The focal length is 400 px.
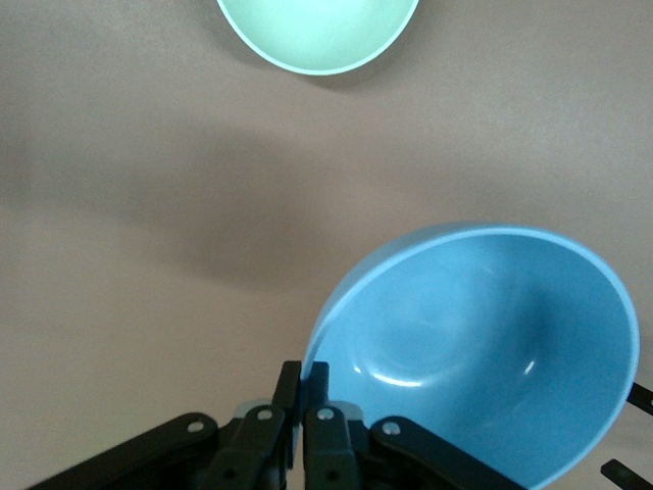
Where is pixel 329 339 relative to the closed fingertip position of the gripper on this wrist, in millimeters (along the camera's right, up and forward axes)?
(10, 21, 18)

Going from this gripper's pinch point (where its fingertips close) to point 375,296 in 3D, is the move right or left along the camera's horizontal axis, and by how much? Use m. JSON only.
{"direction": "right", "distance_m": 0.032}

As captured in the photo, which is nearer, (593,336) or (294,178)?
(593,336)

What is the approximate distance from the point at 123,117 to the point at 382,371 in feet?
0.919

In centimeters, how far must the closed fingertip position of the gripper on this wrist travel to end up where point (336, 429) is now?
5.6

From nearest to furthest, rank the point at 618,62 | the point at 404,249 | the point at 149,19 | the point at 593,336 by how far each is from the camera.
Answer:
the point at 404,249
the point at 593,336
the point at 149,19
the point at 618,62

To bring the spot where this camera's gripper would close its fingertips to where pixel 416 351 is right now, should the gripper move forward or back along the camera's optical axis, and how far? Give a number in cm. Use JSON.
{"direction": "forward", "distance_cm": 3.6}

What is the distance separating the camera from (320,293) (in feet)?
1.268

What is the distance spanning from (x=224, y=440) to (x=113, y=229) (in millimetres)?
298

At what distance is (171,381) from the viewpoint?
0.418 metres

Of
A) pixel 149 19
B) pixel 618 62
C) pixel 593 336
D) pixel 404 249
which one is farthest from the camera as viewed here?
pixel 618 62

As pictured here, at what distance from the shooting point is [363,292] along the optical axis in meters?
0.185

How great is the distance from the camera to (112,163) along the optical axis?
1.080 ft

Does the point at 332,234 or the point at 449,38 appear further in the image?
the point at 332,234

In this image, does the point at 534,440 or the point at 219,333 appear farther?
the point at 219,333

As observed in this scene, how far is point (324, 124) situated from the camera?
326 mm

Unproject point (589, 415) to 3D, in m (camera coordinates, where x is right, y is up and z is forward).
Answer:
(0.108, -0.069, 0.163)

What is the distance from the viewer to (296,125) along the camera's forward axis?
32.5cm

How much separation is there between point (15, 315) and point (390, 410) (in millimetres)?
380

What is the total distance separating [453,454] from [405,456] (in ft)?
0.040

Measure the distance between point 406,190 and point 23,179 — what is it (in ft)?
1.071

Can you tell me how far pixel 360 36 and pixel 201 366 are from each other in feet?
1.124

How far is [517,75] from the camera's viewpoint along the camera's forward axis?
31.8 centimetres

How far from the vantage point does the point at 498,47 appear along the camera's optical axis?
310 millimetres

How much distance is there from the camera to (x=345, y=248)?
369mm

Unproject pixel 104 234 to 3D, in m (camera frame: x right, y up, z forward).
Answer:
(-0.202, 0.014, 0.352)

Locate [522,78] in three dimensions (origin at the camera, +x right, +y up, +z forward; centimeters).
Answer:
(15.7, 13.9, 31.9)
